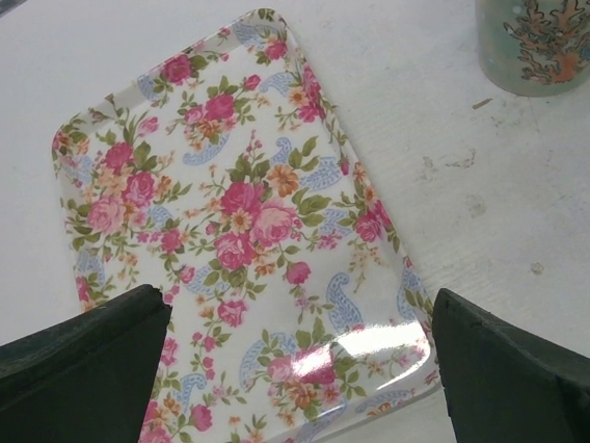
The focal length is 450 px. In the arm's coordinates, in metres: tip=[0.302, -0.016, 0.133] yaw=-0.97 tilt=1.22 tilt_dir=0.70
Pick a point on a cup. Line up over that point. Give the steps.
Cup: pixel (550, 31)
Going straight down, the gripper lands at: (362, 338)
Gap right in the image ≈ 0.109 m
Gap up in the image ≈ 0.136 m
Image right, in the arm's axes = (cos(yaw), sin(yaw)) = (cos(-0.97), sin(-0.97)) = (0.565, -0.825)
Image up, in the arm's axes = (-sin(yaw), cos(yaw)) = (0.825, 0.565)
Move = gap right × image right + gap up × image up = 0.109 × (0.565, -0.825) + 0.136 × (0.825, 0.565) = (0.174, -0.013) m
New position = tip + move = (0.302, -0.016) + (0.174, -0.013) = (0.476, -0.029) m
Length of the move = √(0.174² + (-0.013)²) = 0.174 m
Already lined up (within 0.02 m)? 0.174 ≥ 0.02, so no
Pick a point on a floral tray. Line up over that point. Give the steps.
Floral tray: pixel (222, 204)
Going straight down, the gripper lands at: (362, 338)
Gap right in the image ≈ -0.095 m
Gap up in the image ≈ 0.095 m
Image right, in the arm's axes = (cos(yaw), sin(yaw)) = (cos(-0.97), sin(-0.97)) = (0.565, -0.825)
Image up, in the arm's axes = (-sin(yaw), cos(yaw)) = (0.825, 0.565)
Move = gap right × image right + gap up × image up = -0.095 × (0.565, -0.825) + 0.095 × (0.825, 0.565) = (0.025, 0.132) m
New position = tip + move = (0.302, -0.016) + (0.025, 0.132) = (0.327, 0.116) m
Length of the move = √(0.025² + 0.132²) = 0.134 m
Already lined up (within 0.02 m)? 0.134 ≥ 0.02, so no
